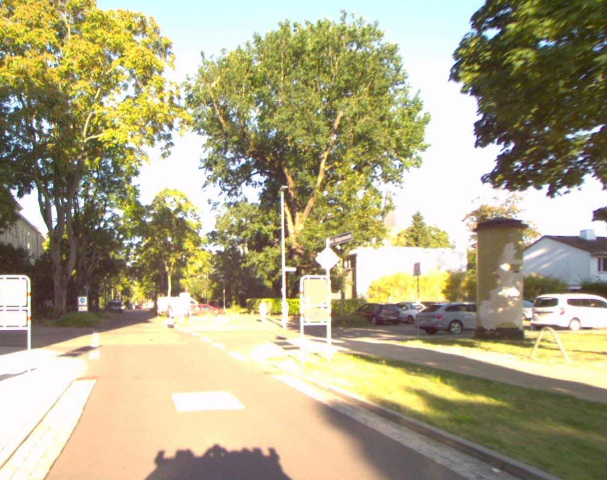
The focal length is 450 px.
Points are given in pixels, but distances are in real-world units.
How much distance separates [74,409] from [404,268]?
3901 cm

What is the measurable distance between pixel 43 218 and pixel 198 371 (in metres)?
24.2

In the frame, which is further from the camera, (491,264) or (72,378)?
(491,264)

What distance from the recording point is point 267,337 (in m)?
21.2

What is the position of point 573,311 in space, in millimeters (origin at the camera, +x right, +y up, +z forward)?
(12218, -3611, 24538)

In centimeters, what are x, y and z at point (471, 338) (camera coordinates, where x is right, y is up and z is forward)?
(675, -425, 2073)

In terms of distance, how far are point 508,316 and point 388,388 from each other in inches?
400

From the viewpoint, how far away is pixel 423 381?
9.46m

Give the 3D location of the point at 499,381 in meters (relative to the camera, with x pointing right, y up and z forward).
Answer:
(3.62, -2.78, 9.44)

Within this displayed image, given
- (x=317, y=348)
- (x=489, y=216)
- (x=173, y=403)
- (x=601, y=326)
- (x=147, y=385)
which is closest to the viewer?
(x=173, y=403)

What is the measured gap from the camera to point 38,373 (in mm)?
9476

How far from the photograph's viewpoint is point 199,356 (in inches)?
540

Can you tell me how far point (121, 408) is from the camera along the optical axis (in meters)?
6.66

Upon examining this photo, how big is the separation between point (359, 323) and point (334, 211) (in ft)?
36.2

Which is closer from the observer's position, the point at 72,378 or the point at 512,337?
the point at 72,378

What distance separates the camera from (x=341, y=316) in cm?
3030

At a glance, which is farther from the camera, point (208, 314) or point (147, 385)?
point (208, 314)

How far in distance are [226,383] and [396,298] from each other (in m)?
30.2

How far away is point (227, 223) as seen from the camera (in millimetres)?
41370

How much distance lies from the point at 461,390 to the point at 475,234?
35.7ft

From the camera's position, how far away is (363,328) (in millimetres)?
29054

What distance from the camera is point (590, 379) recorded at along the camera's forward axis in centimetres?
981

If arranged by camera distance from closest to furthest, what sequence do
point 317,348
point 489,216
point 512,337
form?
point 317,348 < point 512,337 < point 489,216
